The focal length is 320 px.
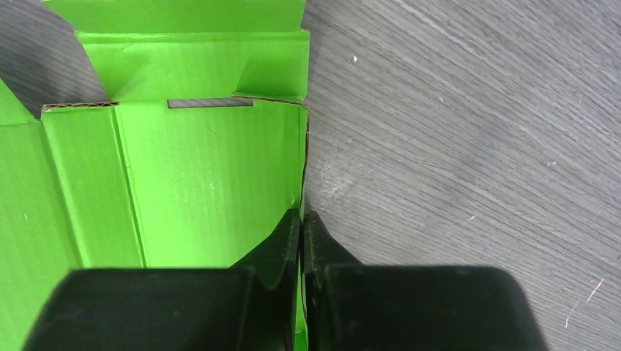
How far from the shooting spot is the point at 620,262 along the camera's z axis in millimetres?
188

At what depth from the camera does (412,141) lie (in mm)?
148

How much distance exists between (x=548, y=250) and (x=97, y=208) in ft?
0.764

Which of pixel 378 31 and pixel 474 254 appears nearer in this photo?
pixel 378 31

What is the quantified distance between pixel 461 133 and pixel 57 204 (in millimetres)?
179

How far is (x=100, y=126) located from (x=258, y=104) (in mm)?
64

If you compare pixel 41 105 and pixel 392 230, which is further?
pixel 392 230

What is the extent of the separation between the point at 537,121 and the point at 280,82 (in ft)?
0.413

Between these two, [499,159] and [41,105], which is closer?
[41,105]

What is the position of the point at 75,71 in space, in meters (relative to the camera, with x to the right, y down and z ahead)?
(-0.090, -0.042, 0.122)

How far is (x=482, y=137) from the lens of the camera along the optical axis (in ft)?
0.498

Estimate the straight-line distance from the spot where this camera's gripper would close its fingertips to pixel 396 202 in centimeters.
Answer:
4.9

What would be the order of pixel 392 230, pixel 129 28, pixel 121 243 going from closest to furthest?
pixel 129 28, pixel 121 243, pixel 392 230

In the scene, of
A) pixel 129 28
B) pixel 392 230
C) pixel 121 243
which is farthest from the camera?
pixel 392 230

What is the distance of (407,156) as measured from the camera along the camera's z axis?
15.0cm

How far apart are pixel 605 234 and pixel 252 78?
0.701 ft

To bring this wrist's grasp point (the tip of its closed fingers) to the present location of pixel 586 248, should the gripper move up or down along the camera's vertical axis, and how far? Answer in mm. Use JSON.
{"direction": "down", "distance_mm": 22}

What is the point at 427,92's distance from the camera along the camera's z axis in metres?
0.142

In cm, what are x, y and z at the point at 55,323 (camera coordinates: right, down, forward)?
(-2.5, 1.4, 3.1)

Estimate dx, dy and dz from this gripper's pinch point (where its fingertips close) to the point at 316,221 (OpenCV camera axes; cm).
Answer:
(0.7, -0.1, -2.3)

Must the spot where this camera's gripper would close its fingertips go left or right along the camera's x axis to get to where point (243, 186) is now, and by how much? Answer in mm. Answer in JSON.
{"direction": "left", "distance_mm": 25}

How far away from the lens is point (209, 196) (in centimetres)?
14.2

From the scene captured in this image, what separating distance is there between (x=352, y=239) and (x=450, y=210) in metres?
0.053

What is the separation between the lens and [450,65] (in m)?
0.139

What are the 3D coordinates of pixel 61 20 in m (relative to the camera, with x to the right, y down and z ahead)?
(-0.091, -0.059, 0.116)

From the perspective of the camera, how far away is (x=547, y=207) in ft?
0.555

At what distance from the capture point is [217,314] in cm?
3.2
